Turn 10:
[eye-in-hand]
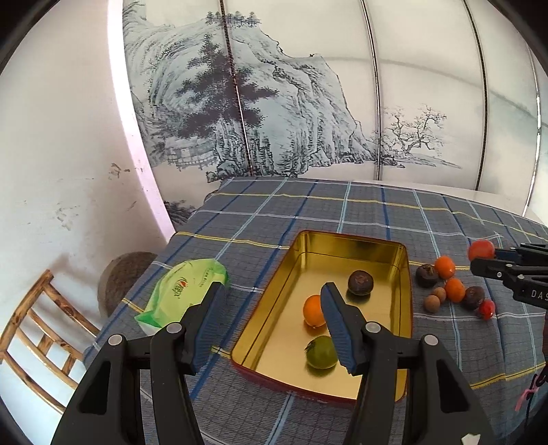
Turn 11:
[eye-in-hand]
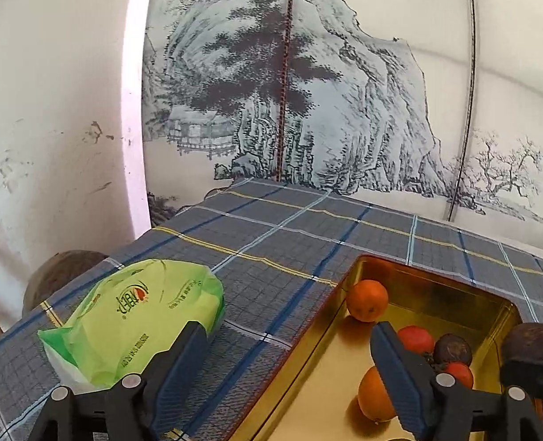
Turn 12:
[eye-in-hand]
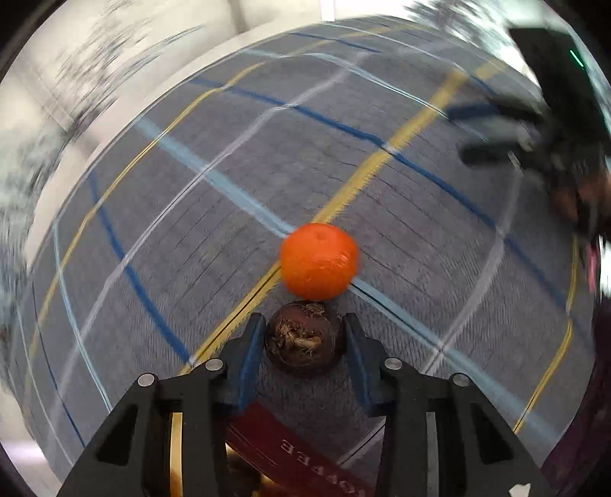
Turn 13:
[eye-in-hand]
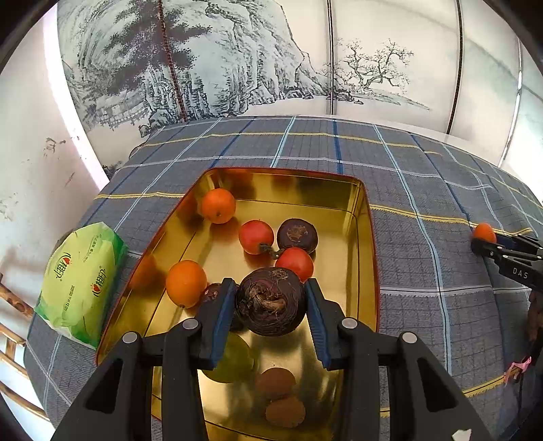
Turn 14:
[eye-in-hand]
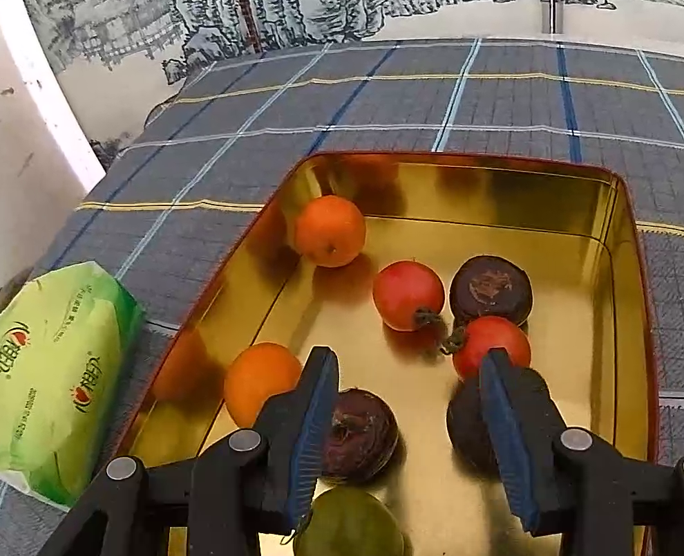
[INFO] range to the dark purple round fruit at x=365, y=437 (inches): 5.8
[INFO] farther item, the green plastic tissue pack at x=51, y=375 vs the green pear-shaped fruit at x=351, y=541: green plastic tissue pack
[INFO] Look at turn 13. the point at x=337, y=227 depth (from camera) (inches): 8.7
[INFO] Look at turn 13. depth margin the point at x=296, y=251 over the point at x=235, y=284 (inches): 2.2
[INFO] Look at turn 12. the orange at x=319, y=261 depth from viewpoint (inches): 4.2
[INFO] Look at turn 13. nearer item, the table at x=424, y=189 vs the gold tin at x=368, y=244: gold tin
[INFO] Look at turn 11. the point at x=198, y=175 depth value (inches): 32.8
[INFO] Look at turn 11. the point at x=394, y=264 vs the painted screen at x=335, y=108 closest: point at x=394, y=264
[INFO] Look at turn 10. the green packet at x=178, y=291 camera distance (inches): 9.8
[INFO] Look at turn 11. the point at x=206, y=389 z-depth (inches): 6.3
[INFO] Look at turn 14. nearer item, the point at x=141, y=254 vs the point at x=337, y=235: point at x=337, y=235
